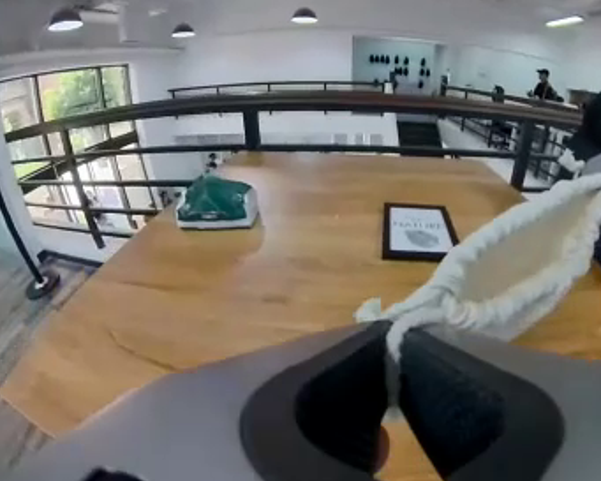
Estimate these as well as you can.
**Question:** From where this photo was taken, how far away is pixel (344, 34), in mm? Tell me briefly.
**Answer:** The z-distance from the camera to pixel (344, 34) is 5404 mm.

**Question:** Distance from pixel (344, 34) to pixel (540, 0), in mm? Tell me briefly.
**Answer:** The straight-line distance between pixel (540, 0) and pixel (344, 34) is 4959 mm.

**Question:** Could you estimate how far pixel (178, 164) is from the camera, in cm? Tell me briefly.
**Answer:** Pixel (178, 164) is at a depth of 742.8 cm.

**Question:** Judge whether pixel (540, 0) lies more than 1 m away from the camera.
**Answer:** Yes.

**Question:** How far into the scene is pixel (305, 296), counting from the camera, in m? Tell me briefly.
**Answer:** From where the picture was taken, pixel (305, 296) is about 0.417 m away.

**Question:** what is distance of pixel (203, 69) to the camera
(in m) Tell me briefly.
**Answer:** The z-distance from the camera to pixel (203, 69) is 6.676 m.

